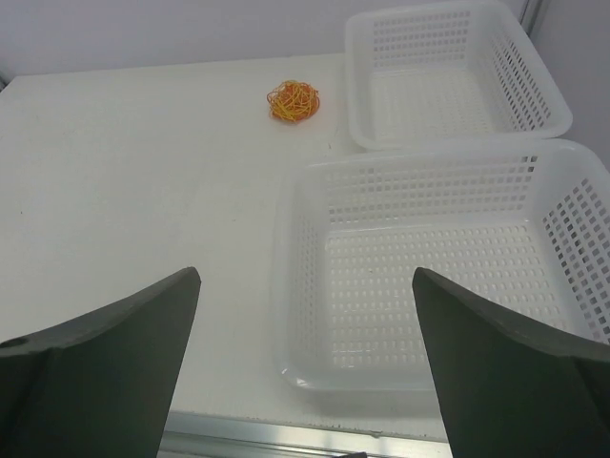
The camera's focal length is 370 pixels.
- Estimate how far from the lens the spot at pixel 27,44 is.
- In camera coordinates, the spot at pixel 27,44 has a depth of 84.0 centimeters.
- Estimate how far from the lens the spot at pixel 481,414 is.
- In camera coordinates, the spot at pixel 481,414 has a depth of 9.2 centimeters.
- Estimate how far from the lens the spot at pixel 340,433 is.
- In camera coordinates, the spot at pixel 340,433 has a depth of 36.6 centimeters.
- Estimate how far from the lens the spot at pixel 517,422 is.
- In camera coordinates, the spot at pixel 517,422 has a depth of 7.6 centimeters.
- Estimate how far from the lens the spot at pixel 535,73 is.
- In camera coordinates, the spot at pixel 535,73 has a depth of 51.2 centimeters.
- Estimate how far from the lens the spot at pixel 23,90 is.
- In camera coordinates, the spot at pixel 23,90 has a depth of 86.9 centimeters.
